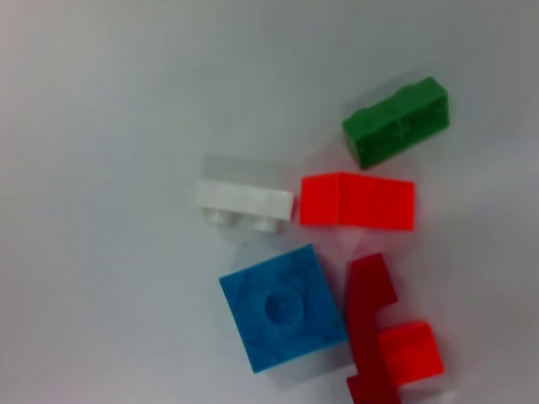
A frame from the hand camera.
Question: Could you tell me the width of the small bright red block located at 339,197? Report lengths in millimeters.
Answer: I'd put it at 16 mm.

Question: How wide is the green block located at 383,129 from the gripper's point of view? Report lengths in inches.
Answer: Around 0.7 in, I'd say.

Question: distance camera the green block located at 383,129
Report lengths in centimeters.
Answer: Its depth is about 17.8 cm.

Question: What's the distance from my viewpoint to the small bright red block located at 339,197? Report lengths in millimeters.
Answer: I'd estimate 170 mm.

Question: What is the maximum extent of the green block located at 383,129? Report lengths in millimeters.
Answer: It measures roughly 34 mm.

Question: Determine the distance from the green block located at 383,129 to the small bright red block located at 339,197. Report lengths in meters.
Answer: approx 0.027 m

